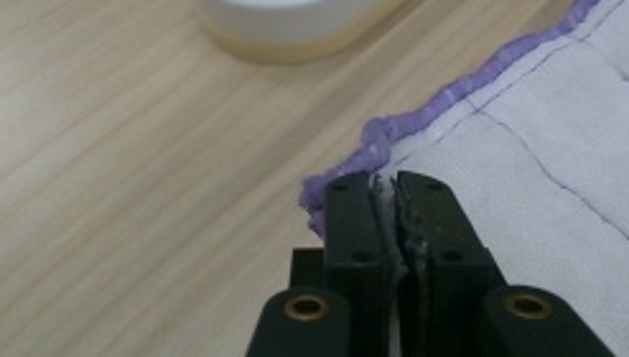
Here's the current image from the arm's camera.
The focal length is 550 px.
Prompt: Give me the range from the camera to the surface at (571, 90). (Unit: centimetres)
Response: 16.7 cm

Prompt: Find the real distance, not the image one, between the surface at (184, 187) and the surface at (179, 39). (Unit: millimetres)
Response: 62 mm

